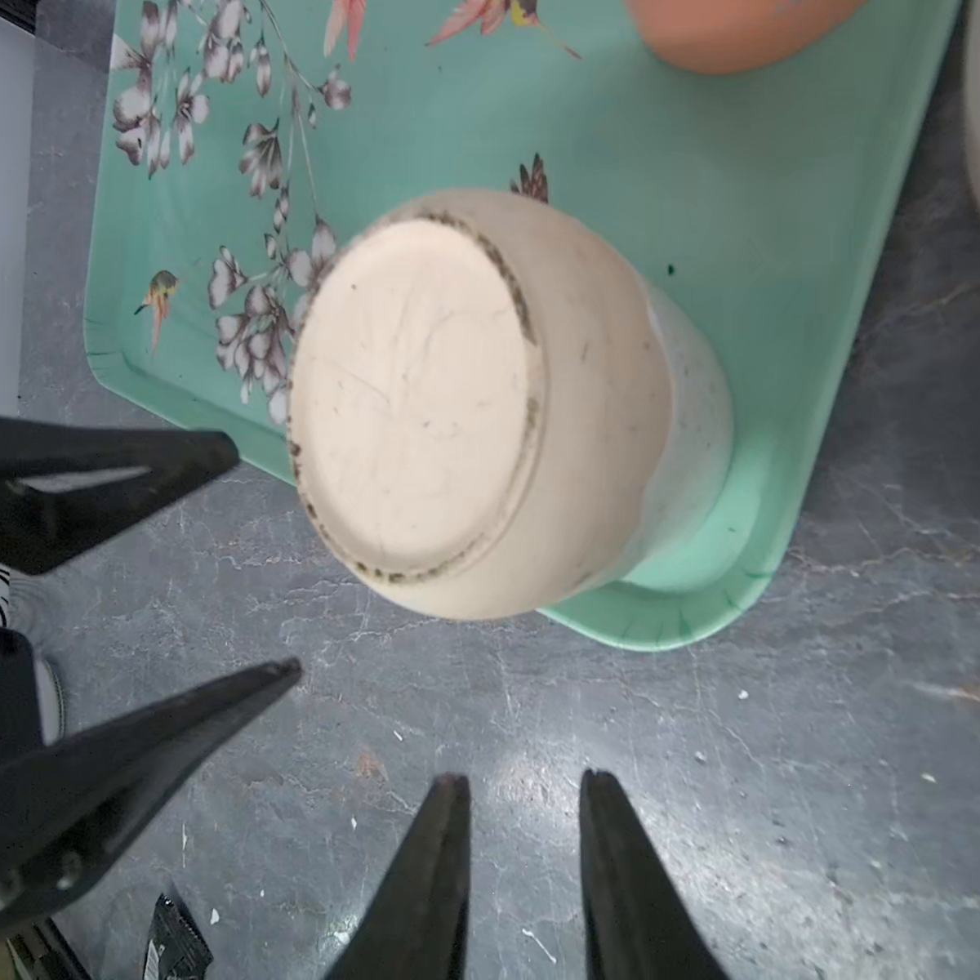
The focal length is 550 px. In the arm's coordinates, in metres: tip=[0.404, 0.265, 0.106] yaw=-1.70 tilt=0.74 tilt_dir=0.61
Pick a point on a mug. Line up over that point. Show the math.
Mug: at (459, 407)
Spot straight below the gripper: (682, 675)
Gap right in the picture ≈ -0.011 m
Gap up in the picture ≈ 0.065 m
Picture right, in the arm's axes = (cos(yaw), sin(yaw)) = (cos(-1.70), sin(-1.70)) = (-0.129, -0.992)
Picture up, in the arm's axes = (-sin(yaw), cos(yaw)) = (0.992, -0.129)
Move = gap right × picture right + gap up × picture up = -0.011 × (-0.129, -0.992) + 0.065 × (0.992, -0.129) = (0.066, 0.003) m
New position = tip + move = (0.404, 0.265) + (0.066, 0.003) = (0.470, 0.268) m
Length of the move = √(0.066² + 0.003²) = 0.066 m
Lined up already (within 0.02 m)? 0.066 ≥ 0.02, so no
